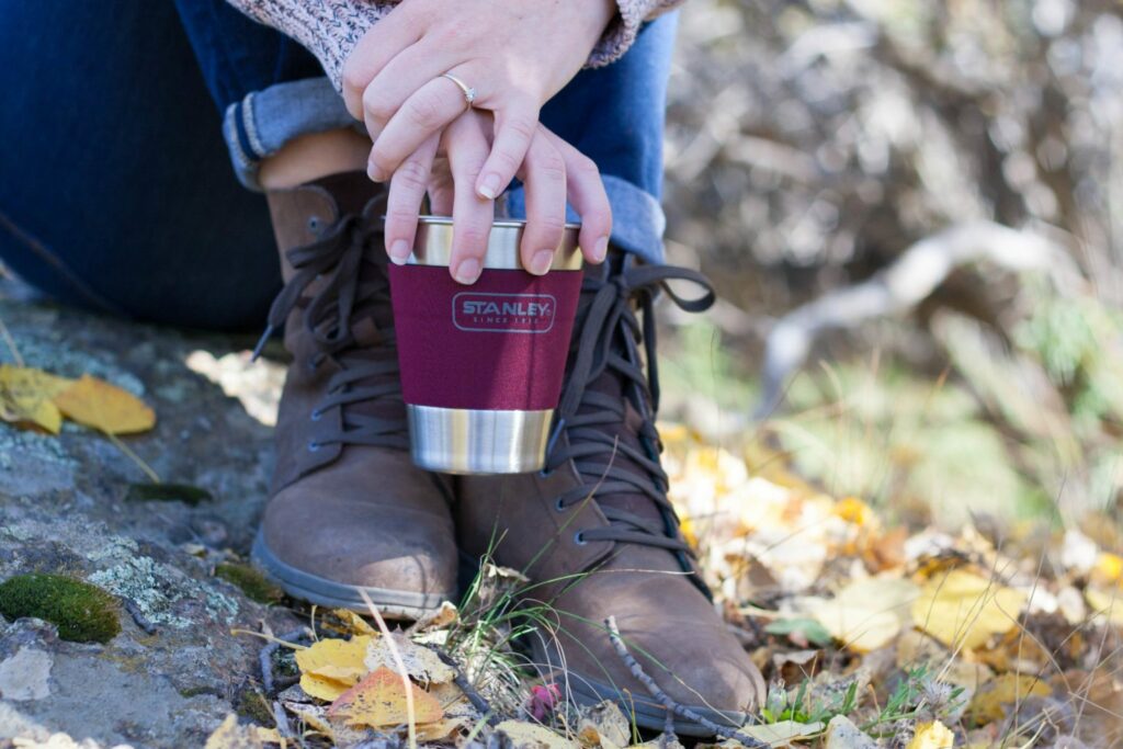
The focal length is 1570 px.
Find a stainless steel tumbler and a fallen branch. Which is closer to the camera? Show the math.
Stainless steel tumbler: pixel (481, 349), depth ≈ 69.7 cm
Fallen branch: pixel (899, 291), depth ≈ 197.9 cm
Compare the depths: 69.7 < 197.9
Closer to the camera: stainless steel tumbler
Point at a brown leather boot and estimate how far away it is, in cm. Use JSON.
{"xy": [612, 526], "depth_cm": 77.2}
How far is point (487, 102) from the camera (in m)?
0.694
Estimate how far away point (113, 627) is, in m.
0.676
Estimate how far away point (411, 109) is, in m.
0.681
